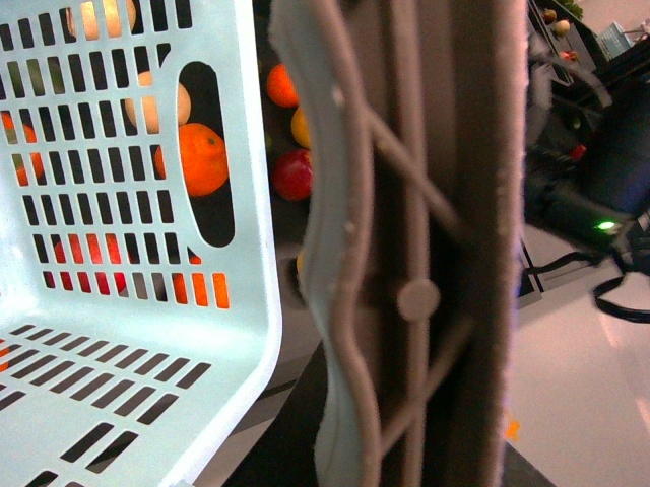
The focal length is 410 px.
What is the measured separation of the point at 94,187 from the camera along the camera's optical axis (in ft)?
0.820

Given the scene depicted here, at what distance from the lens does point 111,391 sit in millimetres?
218

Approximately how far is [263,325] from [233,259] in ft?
0.137

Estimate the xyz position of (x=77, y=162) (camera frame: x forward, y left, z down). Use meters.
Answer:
(0.260, 0.159, -0.055)

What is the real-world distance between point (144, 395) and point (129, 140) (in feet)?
0.476

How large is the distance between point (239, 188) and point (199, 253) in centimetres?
5.0

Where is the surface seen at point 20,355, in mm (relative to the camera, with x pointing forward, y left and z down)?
(257, 194, 69)

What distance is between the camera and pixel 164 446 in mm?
178

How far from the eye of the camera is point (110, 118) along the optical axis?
0.886ft

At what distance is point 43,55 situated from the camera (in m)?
0.254

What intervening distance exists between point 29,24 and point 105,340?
0.208 meters

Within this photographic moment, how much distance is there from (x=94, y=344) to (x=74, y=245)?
2.71 inches

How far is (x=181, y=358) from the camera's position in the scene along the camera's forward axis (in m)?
0.237

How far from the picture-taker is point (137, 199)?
0.818 feet

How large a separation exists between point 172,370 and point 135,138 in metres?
0.136

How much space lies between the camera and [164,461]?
0.556ft

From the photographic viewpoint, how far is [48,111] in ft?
0.808

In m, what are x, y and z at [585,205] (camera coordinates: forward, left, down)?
(0.262, -0.170, -0.028)

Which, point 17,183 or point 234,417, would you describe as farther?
point 17,183
